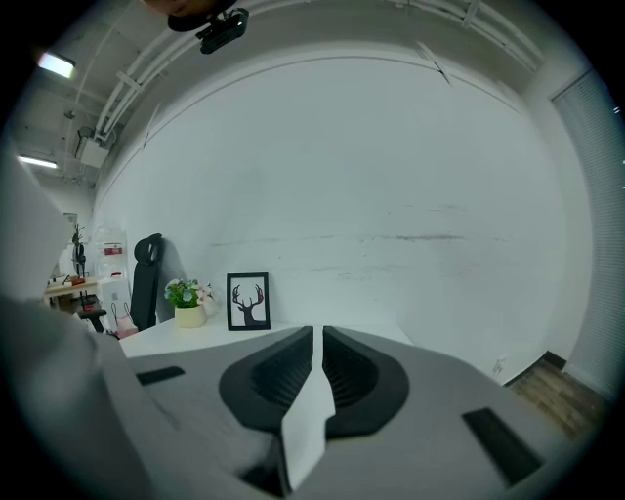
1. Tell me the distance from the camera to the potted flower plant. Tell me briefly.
Roughly 0.413 meters.
